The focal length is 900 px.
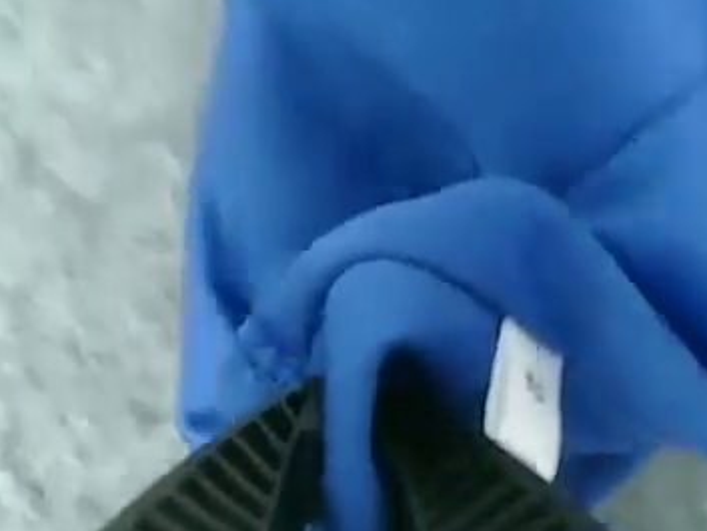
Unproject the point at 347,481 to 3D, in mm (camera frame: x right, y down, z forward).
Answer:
(-1, 28, 118)

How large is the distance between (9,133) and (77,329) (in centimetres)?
4.4

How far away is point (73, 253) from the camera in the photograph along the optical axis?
19.5 cm

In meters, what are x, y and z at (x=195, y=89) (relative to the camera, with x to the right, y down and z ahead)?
(-0.033, -0.036, 0.188)

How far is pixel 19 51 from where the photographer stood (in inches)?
7.68

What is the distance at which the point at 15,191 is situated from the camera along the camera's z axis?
0.644 feet

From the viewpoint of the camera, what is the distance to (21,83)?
7.69 inches

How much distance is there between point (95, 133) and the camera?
19.3cm

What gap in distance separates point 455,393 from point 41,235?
11.0 cm

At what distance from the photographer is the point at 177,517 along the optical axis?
0.330ft

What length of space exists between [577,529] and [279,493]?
1.34 inches

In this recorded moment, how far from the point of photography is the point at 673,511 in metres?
0.17

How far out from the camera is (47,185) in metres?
0.20

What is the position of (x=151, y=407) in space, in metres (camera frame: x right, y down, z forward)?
(-0.042, 0.030, 0.193)

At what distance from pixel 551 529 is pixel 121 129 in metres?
0.13

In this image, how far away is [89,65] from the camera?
0.631ft
